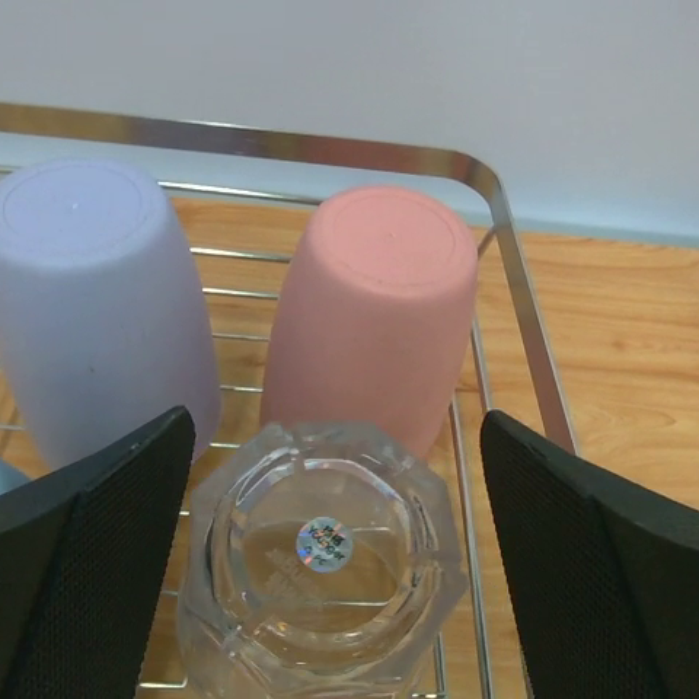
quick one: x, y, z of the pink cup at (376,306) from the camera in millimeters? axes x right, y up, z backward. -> (10, 13, -159)
